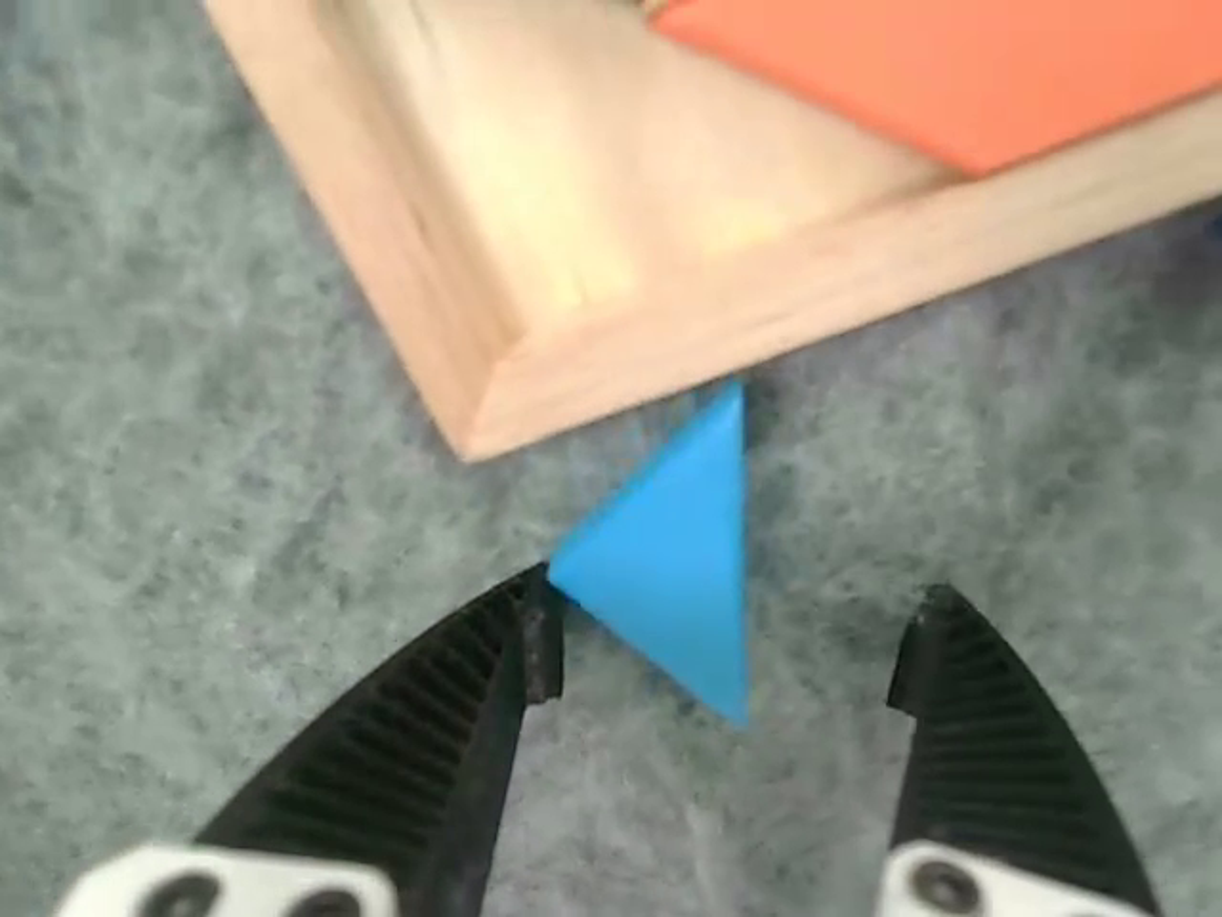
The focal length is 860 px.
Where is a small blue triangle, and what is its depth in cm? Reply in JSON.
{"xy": [669, 554], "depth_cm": 11.5}
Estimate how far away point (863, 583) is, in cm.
12.9
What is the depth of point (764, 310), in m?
0.098
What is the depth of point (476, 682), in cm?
10.1
